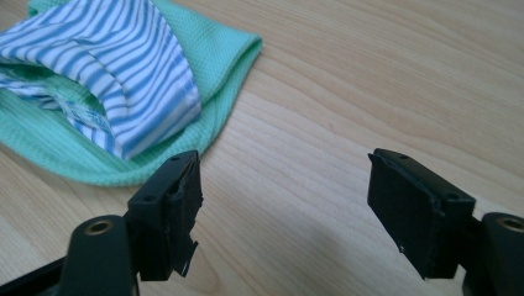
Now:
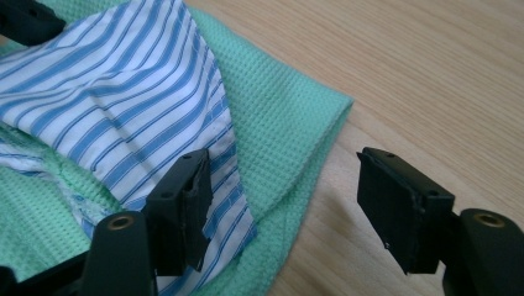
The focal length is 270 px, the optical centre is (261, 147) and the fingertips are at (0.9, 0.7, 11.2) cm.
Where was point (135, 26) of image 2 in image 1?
[104, 5]
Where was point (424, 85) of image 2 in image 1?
[315, 29]
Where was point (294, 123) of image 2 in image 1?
[219, 51]
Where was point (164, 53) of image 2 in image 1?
[126, 19]
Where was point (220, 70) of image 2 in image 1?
[168, 26]
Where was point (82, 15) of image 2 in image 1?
[63, 2]
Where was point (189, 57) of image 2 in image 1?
[142, 18]
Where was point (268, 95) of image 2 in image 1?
[199, 35]
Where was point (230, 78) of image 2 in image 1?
[173, 28]
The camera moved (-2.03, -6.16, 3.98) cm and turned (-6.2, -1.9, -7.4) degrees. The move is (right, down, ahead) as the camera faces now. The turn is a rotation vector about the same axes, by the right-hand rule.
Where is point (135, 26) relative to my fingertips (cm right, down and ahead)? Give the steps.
In image 1: (104, 5)
Lens distortion: small
Without the rotation = (104, 5) rotated by (6.2, 1.9, 7.4) degrees = (128, -52)
Disparity in y = -52 - 26 = -78 px
Pixels from centre = -52 - 147 = -199 px
Depth = (focal length * move down - pixels from centre * move ahead) / disparity = (270 * (-6.16) - (-199) * 3.98) / (-78) = (-1663.2 - (-792.02)) / (-78) = -871.18 / (-78) = 11.2 cm
Right of the camera = (x - centre x) * depth / focal length = (135 - 261) * 11.2 / 270 = -5.2 cm
Down from the camera = (y - centre y) * depth / focal length = (26 - 147) * 11.2 / 270 = -5.0 cm
From the fingertips = (right, down, depth) - fingertips = (-5.2, -5.0, 11.2) - (0.9, 0.7, 11.2) = (-6.1, -5.7, 0.0) cm
Between the fingers? no
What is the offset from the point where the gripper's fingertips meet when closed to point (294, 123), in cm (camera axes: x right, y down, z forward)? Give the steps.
In image 1: (219, 51)
Lens distortion: small
Without the rotation = (219, 51) rotated by (6.2, 1.9, 7.4) degrees = (242, 13)
Disparity in y = 13 - 123 = -110 px
Pixels from centre = 13 - 147 = -134 px
Depth = (focal length * move down - pixels from centre * move ahead) / disparity = (270 * (-6.16) - (-134) * 3.98) / (-110) = (-1663.2 - (-533.32)) / (-110) = -1129.88 / (-110) = 10.3 cm
Right of the camera = (x - centre x) * depth / focal length = (294 - 261) * 10.3 / 270 = 1.3 cm
Down from the camera = (y - centre y) * depth / focal length = (123 - 147) * 10.3 / 270 = -0.9 cm
From the fingertips = (right, down, depth) - fingertips = (1.3, -0.9, 10.3) - (0.9, 0.7, 11.2) = (0.4, -1.6, -0.9) cm
Between the fingers? maybe
